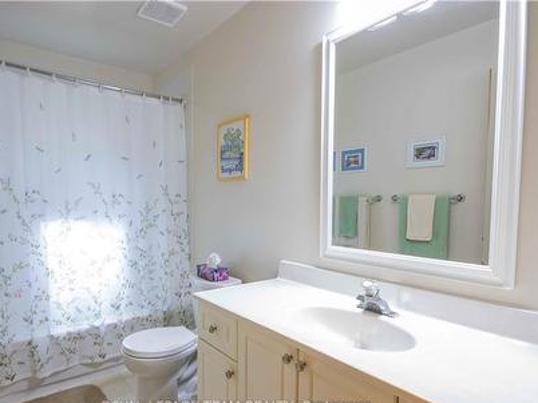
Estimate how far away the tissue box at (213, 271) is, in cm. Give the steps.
Edges: (196, 271), (229, 275)
Actual span ≈ 20.4 cm
Span in pixels = √((229 - 196)² + (275 - 271)²) = 33 px
Focal length ≈ 330 px
Distance from the camera = focal length × actual span / span in pixels = 330 × 20.4 / 33 = 204.0 cm
